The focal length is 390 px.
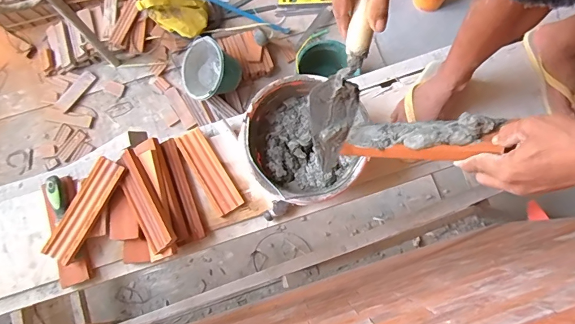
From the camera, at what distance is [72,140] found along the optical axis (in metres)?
1.88

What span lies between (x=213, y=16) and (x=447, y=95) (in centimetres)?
151.4

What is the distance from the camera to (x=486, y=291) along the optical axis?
0.79 m

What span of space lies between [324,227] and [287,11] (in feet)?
3.69

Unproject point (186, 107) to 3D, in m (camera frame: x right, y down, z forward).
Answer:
(-0.501, -0.268, 1.943)

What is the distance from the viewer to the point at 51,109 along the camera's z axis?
6.338 feet

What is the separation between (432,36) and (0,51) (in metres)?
2.19

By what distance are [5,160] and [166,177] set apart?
4.959ft

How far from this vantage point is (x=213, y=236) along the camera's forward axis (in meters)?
0.85

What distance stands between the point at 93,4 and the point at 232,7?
697mm

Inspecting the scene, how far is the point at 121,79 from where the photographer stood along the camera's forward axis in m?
1.97

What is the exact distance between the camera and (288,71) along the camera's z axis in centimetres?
199.3

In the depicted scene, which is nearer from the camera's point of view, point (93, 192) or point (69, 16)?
point (93, 192)

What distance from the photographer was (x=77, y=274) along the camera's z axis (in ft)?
2.66

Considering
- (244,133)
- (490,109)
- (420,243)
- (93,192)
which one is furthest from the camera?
(420,243)

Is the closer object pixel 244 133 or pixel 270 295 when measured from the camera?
pixel 244 133

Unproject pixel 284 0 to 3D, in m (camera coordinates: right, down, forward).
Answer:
(-0.013, -0.842, 2.048)

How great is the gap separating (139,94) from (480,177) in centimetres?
182.5

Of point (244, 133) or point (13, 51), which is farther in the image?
point (13, 51)

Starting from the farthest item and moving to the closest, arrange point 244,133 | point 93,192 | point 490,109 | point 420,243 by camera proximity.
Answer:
point 420,243 > point 490,109 > point 93,192 > point 244,133

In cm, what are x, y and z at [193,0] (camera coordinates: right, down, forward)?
(-46.1, -79.6, 192.8)

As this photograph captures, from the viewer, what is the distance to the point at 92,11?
6.449 ft

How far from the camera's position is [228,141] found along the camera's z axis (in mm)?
890
